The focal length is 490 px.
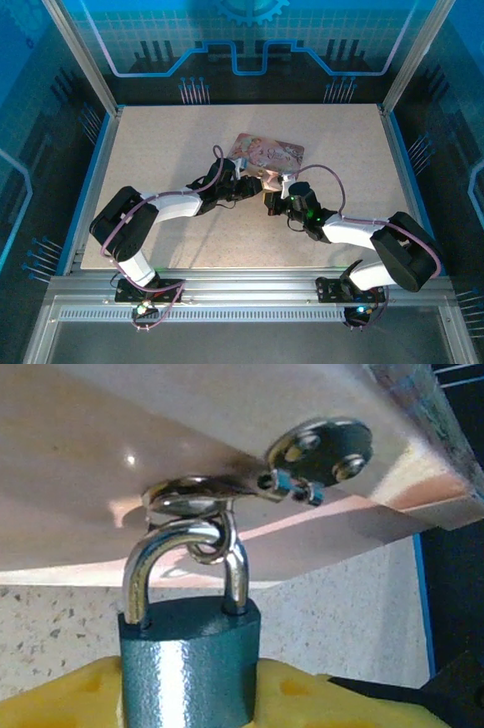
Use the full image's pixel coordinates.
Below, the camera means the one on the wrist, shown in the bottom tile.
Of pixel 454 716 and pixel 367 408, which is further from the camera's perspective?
pixel 454 716

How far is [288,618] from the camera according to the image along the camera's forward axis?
1.079 feet

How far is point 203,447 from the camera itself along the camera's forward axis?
2.43 inches

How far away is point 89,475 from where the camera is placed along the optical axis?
2.66 inches

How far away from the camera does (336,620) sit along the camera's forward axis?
39.2 centimetres

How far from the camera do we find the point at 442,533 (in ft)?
2.053

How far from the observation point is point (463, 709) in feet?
0.515

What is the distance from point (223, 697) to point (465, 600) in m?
0.614

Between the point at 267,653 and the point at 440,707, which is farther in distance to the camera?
the point at 267,653

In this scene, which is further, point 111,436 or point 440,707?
point 440,707

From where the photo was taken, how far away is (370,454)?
66mm

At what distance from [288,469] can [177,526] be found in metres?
0.019

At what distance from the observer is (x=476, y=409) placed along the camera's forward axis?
58.4 centimetres

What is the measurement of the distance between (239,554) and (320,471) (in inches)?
0.78

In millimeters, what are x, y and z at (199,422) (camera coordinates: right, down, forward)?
(-5, -14, 56)

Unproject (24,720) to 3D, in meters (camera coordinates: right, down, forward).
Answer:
(-0.031, 0.025, 0.069)

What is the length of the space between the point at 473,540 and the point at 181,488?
0.610 metres
